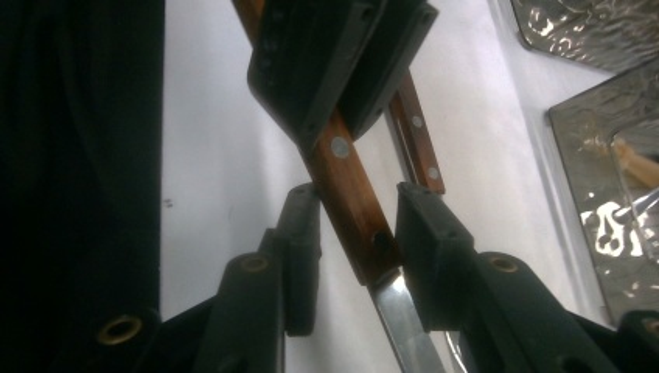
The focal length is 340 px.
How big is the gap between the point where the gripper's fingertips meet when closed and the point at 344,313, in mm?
47

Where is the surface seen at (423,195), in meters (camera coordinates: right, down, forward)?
(0.024, 0.002, 0.086)

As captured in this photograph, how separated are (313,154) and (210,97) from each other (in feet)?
0.210

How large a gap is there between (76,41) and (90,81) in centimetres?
2.6

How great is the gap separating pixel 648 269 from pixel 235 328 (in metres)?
0.237

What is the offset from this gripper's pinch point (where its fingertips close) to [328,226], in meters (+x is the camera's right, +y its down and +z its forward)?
(-0.009, 0.010, 0.026)

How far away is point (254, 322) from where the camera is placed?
0.053m

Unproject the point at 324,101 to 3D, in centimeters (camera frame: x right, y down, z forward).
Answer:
(-0.1, -1.9, 7.4)

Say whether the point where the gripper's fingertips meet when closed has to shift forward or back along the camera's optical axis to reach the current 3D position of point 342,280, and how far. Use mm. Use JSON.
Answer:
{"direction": "forward", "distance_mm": 22}

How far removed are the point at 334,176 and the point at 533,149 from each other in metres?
0.191

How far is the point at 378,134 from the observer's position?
0.537 ft

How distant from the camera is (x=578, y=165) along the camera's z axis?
0.717ft

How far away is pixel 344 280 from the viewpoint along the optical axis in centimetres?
13.5

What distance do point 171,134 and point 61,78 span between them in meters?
0.096

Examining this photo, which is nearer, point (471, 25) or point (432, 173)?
point (432, 173)

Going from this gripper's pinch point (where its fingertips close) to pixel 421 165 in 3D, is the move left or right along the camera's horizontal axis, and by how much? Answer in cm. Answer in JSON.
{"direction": "right", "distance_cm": 3.5}

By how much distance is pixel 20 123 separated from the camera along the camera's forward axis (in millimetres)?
150

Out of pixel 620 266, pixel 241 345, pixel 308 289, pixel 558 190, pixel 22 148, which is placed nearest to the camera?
pixel 241 345

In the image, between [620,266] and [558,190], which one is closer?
[620,266]

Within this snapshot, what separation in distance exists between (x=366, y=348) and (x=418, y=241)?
0.245ft

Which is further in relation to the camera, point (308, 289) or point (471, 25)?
point (471, 25)

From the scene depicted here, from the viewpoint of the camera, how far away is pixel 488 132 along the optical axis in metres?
0.205

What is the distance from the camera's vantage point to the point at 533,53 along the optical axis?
25.9 centimetres

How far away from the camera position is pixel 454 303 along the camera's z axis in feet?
0.237

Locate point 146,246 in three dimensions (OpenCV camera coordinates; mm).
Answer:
(-58, 19, 107)

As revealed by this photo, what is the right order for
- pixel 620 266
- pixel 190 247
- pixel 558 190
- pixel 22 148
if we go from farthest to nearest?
pixel 558 190, pixel 620 266, pixel 22 148, pixel 190 247

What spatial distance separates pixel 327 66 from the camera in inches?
2.59
